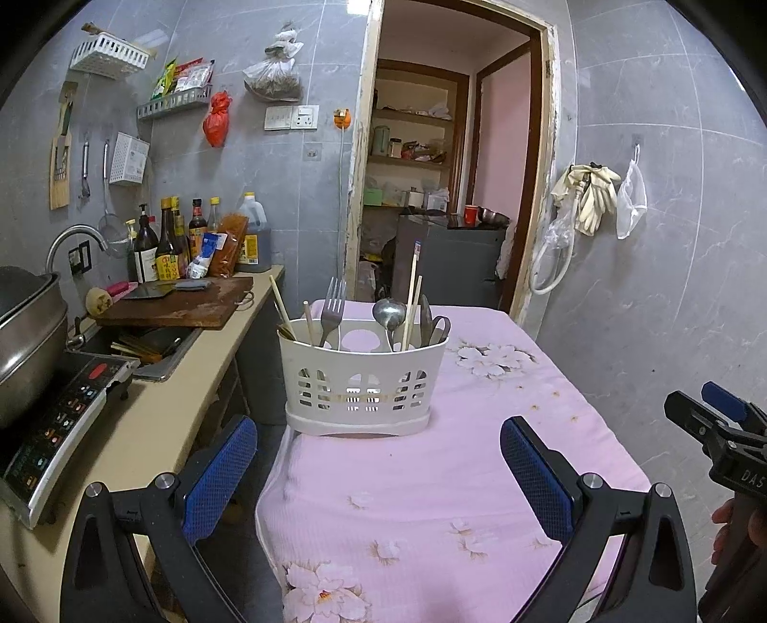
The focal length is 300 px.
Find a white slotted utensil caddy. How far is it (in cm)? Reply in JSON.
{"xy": [362, 384], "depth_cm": 31.0}
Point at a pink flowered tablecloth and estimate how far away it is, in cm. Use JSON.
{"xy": [432, 479], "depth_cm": 29.6}
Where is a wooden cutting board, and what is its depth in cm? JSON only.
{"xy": [182, 305], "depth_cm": 54.3}
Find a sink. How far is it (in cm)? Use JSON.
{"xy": [149, 340], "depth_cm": 47.9}
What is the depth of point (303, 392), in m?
0.320
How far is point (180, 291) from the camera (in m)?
0.614
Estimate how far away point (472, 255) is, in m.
1.403
